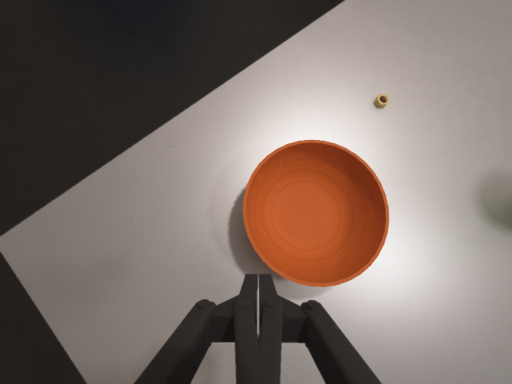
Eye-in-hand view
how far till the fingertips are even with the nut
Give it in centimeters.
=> The approach depth from the fingertips to the nut is about 20.2 cm.
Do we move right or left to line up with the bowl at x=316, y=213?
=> Relative to my fingers, the bowl is on my right.
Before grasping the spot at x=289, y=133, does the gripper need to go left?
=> No.
